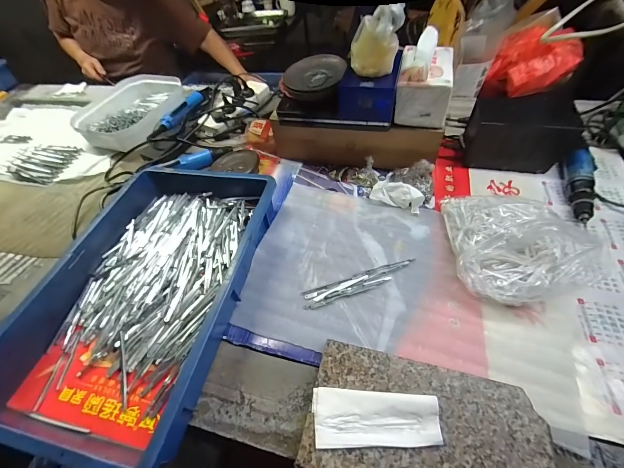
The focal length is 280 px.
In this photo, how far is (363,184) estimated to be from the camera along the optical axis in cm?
58.5

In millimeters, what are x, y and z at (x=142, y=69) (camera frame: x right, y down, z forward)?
(-670, -652, 1124)

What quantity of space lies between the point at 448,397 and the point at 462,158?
458mm

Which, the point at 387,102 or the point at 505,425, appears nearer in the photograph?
the point at 505,425

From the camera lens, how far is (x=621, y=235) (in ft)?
1.56

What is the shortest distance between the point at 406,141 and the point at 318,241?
258mm

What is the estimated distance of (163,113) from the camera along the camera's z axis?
0.72 metres

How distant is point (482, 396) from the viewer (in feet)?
1.03

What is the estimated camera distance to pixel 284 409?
35.3 centimetres

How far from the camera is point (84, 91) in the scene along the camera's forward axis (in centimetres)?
98.5

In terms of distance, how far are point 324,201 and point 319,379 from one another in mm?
327

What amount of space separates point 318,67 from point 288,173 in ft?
0.71

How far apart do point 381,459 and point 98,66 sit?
1402 millimetres

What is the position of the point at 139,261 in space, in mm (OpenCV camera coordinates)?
(-292, 46, 481)

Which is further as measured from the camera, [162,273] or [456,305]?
[162,273]

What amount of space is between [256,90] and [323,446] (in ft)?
2.72

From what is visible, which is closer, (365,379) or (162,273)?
(365,379)

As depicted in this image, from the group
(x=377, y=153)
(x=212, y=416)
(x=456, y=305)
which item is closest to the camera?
(x=212, y=416)

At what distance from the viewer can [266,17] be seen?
169.1cm

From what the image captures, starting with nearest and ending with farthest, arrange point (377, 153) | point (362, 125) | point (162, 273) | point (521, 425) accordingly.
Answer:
point (521, 425) < point (162, 273) < point (362, 125) < point (377, 153)

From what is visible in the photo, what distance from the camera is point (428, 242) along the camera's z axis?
0.48m

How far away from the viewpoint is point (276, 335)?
0.41 metres

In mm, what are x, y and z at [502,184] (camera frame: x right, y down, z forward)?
(376, -98, 560)
